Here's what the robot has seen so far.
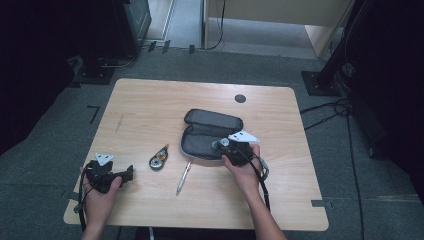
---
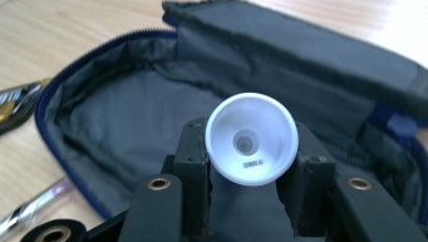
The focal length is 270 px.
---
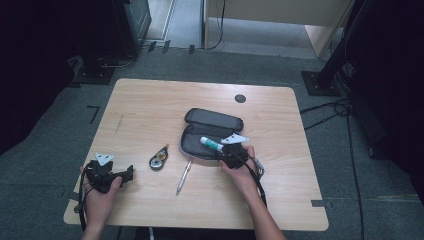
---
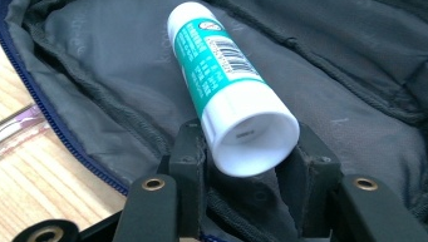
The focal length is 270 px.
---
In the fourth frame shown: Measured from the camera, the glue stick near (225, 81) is 8.5 centimetres away.
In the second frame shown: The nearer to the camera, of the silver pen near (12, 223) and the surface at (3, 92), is the silver pen near (12, 223).
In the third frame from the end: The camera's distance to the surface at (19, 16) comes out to 33.2 centimetres.
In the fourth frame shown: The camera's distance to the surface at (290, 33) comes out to 14.8 centimetres.
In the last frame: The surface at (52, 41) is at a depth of 14.4 centimetres.
